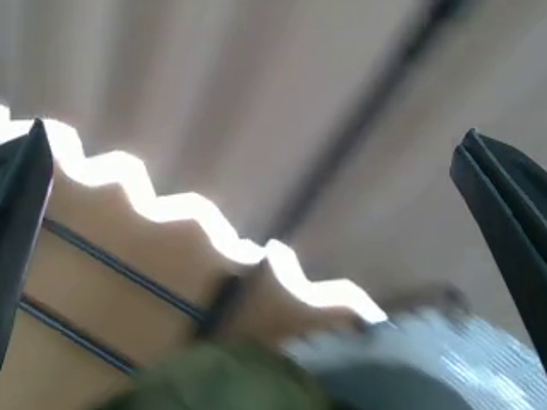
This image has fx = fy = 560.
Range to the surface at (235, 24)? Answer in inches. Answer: Roughly 34.0 in.
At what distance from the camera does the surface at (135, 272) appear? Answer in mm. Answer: The camera is 1022 mm from the surface at (135, 272).
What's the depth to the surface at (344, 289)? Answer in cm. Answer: I'd estimate 119.9 cm.
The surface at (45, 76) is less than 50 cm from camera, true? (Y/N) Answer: N
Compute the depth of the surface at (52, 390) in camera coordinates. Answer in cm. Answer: About 86.7 cm.
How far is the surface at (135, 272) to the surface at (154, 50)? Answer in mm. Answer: Around 406 mm, point to point.
